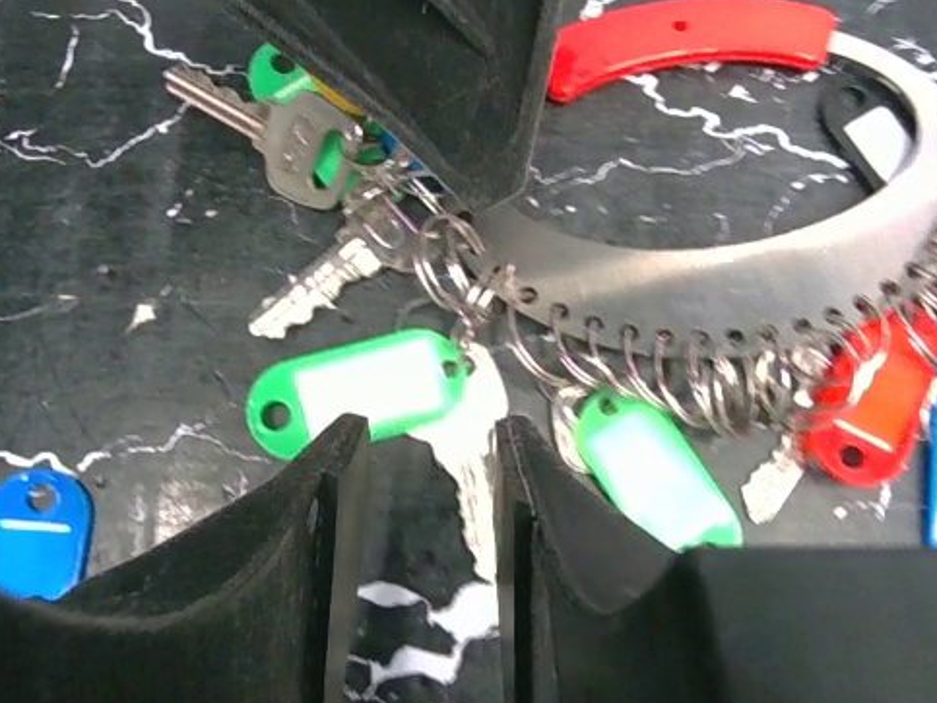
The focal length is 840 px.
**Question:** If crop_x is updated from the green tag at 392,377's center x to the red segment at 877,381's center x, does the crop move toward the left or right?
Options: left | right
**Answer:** right

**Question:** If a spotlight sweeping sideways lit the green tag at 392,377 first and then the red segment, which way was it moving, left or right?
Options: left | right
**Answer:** right

